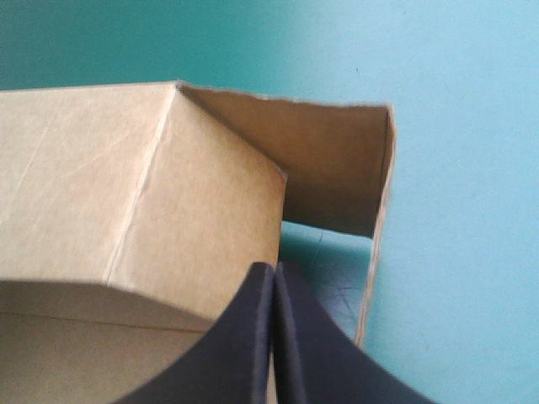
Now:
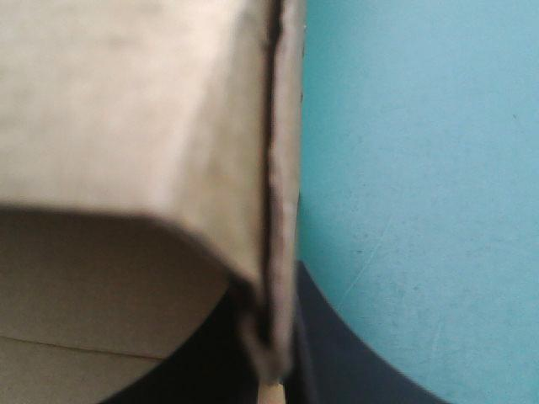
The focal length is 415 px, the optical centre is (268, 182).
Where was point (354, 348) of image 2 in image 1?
on the gripper
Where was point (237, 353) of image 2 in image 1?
on the gripper
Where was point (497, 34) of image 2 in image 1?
[355, 34]
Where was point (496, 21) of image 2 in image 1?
[356, 26]
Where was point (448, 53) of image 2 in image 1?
[329, 46]
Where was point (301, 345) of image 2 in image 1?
on the gripper
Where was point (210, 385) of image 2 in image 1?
on the gripper
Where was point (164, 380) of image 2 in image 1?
on the gripper
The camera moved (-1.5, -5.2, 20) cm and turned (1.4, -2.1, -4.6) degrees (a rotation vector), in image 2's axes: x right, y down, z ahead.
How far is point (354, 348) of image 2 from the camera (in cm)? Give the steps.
In image 1: it moves with the camera, so can't triangulate
Estimated depth ≈ 7.7 cm
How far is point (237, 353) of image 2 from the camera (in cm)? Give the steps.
In image 1: it moves with the camera, so can't triangulate
Estimated depth ≈ 7.6 cm
